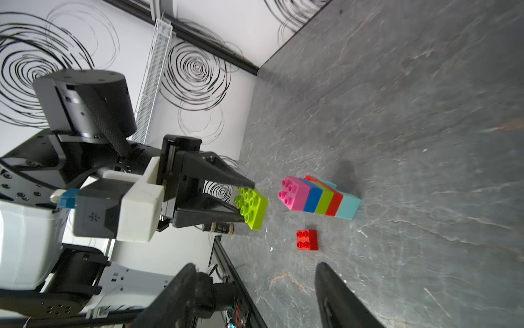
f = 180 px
you're the gripper. is the pink block at (292, 193) less than 0.09 m from your fingertips? Nope
